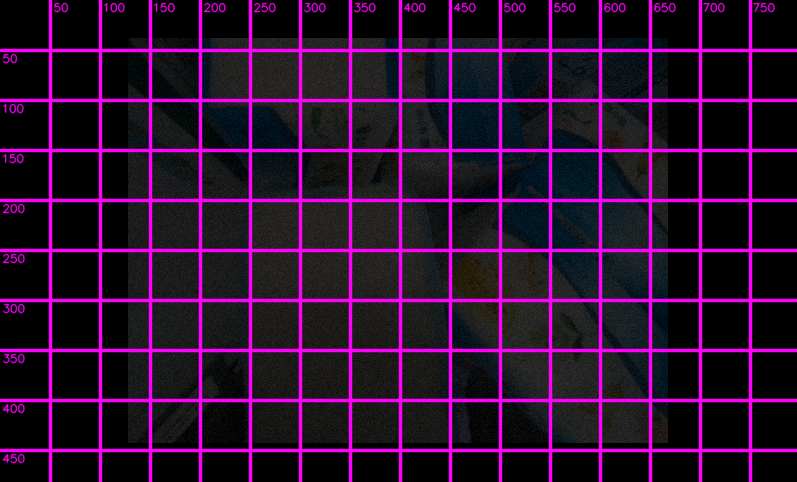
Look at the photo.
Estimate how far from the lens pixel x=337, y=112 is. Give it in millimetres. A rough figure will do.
Estimated at 91 mm.
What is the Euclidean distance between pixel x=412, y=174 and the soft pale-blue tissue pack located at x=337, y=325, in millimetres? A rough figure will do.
That's roughly 86 mm.
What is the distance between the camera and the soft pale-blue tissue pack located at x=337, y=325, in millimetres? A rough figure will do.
I'd estimate 75 mm.
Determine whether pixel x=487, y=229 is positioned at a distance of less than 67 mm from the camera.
nope
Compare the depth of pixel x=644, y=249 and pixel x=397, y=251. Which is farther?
The farther one is pixel x=644, y=249.
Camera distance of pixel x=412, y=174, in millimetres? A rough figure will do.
Roughly 142 mm.
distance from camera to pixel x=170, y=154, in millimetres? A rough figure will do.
Close to 141 mm.
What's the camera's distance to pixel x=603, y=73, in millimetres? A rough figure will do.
Maybe 197 mm.
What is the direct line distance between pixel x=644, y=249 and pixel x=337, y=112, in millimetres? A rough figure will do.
159 mm
